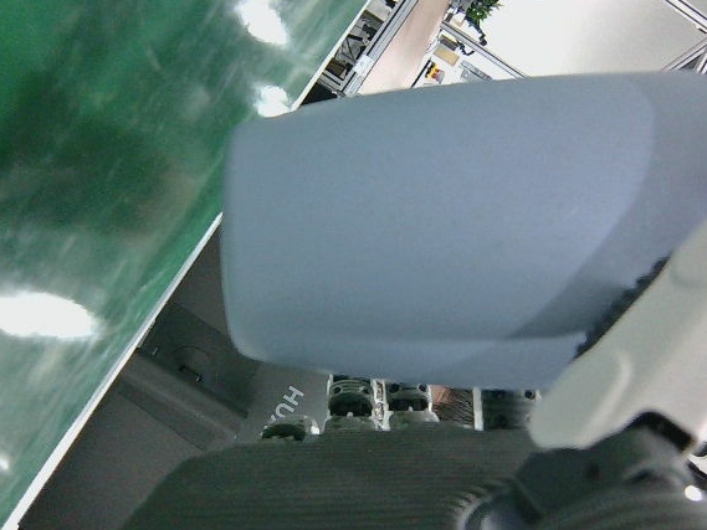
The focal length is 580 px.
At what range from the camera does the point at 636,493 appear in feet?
0.298

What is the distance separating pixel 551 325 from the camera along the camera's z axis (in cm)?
12.8

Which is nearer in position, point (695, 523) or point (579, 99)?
point (695, 523)

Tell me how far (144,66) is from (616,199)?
12.5 centimetres

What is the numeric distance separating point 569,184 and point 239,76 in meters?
0.114

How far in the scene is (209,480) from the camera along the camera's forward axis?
109mm

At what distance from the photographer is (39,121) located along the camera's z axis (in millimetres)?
128

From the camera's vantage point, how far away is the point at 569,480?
0.096 metres

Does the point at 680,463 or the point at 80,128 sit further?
the point at 80,128

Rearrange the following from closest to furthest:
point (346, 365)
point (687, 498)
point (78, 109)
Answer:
point (687, 498)
point (78, 109)
point (346, 365)

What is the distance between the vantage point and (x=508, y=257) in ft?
0.497

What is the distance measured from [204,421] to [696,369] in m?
0.550

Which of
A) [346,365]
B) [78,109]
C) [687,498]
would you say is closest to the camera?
[687,498]

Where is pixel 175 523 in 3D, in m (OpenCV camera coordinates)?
(-0.032, 0.046, 0.103)

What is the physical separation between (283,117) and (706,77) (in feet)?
0.380

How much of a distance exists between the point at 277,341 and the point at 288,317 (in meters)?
0.014

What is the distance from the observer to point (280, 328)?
18.0 cm

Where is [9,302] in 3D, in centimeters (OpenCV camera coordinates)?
(-9.0, 1.0, 15.2)

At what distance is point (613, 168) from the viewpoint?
0.487 feet

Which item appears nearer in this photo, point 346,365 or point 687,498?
point 687,498

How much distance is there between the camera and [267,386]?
628mm

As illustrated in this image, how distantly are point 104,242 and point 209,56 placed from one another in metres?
0.064

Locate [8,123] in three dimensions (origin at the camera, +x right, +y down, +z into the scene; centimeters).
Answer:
(-7.2, -3.0, 12.2)
